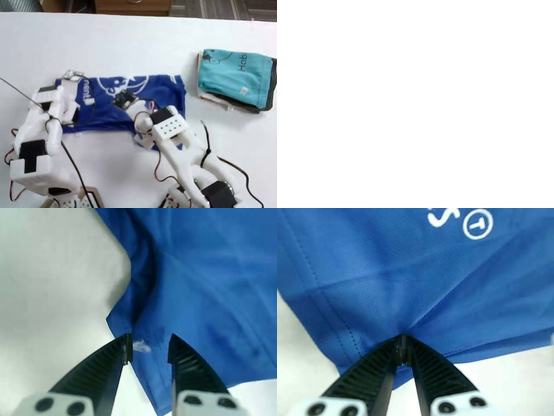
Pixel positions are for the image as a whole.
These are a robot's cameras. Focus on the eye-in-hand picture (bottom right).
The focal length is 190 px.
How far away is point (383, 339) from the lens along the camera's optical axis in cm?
11.9

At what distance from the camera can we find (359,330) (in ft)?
0.370

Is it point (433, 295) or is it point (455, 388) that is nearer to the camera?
point (455, 388)

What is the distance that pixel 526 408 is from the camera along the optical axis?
0.473 feet

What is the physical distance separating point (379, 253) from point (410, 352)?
0.056m

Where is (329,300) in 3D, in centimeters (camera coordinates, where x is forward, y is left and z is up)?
(10.1, 4.4, 0.6)

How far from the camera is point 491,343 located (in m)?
0.130

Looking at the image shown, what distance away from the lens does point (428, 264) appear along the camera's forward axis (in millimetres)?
105

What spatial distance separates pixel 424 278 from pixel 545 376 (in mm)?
105

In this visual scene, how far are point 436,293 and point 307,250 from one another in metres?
0.068

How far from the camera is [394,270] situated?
0.104 m

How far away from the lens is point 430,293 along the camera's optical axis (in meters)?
0.111

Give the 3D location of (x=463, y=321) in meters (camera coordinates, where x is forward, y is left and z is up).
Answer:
(0.125, -0.031, -0.006)

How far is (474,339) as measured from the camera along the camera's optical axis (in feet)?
0.419

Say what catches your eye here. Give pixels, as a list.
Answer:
- small circled letter (477, 224)

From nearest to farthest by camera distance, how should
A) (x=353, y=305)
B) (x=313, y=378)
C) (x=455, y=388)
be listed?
(x=455, y=388)
(x=353, y=305)
(x=313, y=378)

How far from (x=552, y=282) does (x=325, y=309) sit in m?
0.135

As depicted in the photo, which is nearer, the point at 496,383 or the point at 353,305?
the point at 353,305
